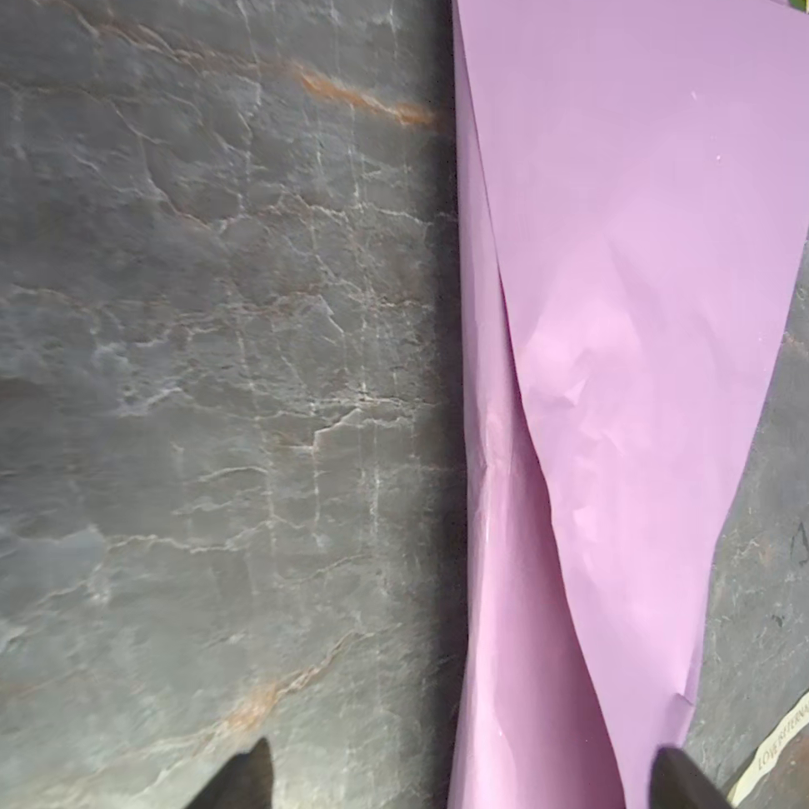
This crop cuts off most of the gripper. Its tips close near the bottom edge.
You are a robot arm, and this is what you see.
(1) If the gripper were to line up with the lilac paper wrap at (x=645, y=90), would it shift left or right?
Solution: Right.
(2) How far is the lilac paper wrap at (x=645, y=90) beyond where the jaws currently end, along the gripper axis?
Solution: 153 millimeters.
(3) Which vertical way does the arm shift, in its camera's picture, to aim straight at the lilac paper wrap at (x=645, y=90)?
Solution: Up.
